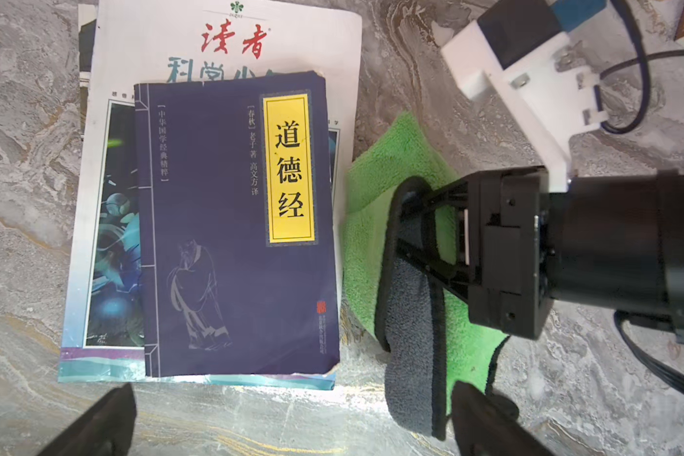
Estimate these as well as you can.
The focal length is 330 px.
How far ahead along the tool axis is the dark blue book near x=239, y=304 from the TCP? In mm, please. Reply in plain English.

The dark blue book near x=239, y=304 lies ahead of the gripper tips, along the gripper axis, by 107 mm.

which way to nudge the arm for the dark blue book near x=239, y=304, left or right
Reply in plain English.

To bring the tool in line with the dark blue book near x=239, y=304, nudge it left.

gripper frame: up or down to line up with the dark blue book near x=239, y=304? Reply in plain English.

In the gripper's own frame, the vertical direction toward the dark blue book near x=239, y=304 is down.

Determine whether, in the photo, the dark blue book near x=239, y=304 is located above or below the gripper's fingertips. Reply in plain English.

The dark blue book near x=239, y=304 appears above the gripper's fingertips in the photo.

